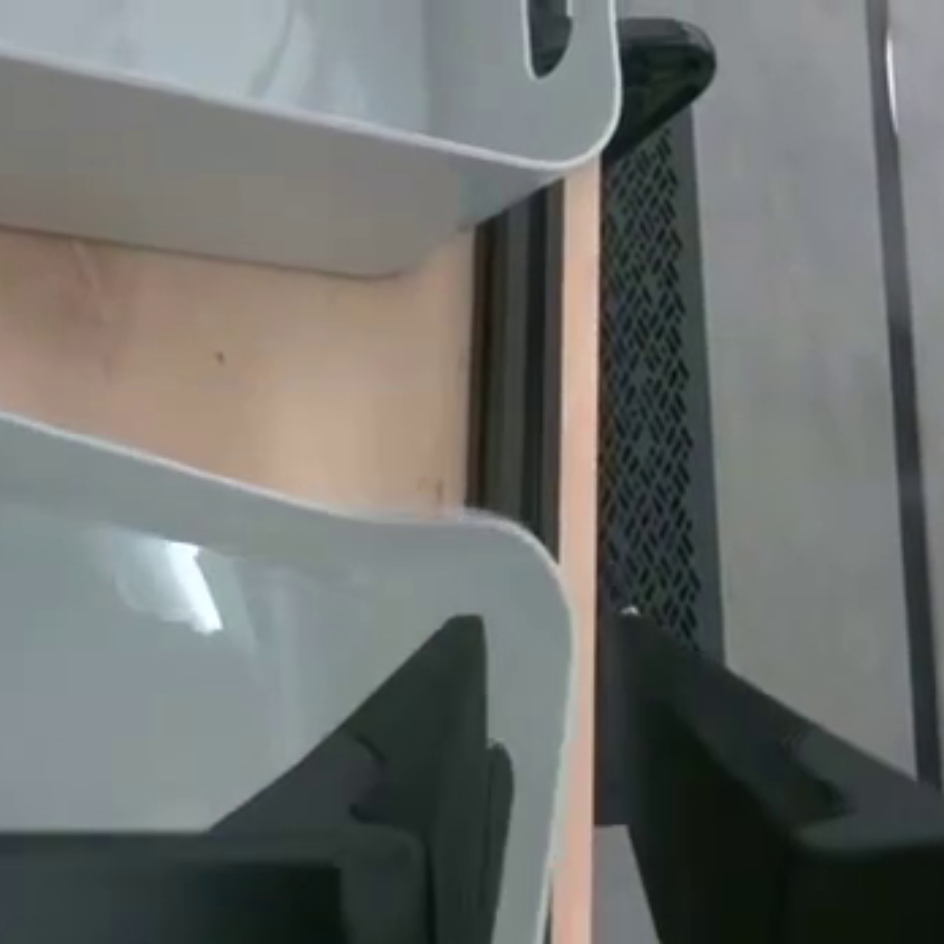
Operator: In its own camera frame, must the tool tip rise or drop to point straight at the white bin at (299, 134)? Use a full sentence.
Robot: Per the wrist feed, pointing the jaws at the white bin at (299, 134) needs a move up.
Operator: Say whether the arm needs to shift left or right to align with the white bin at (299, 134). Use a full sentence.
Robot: Relative to my fingers, the white bin at (299, 134) is on my left.
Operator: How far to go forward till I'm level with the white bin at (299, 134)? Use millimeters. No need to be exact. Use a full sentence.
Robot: Along where the gripper points, the separation between its tips and the white bin at (299, 134) is 82mm.
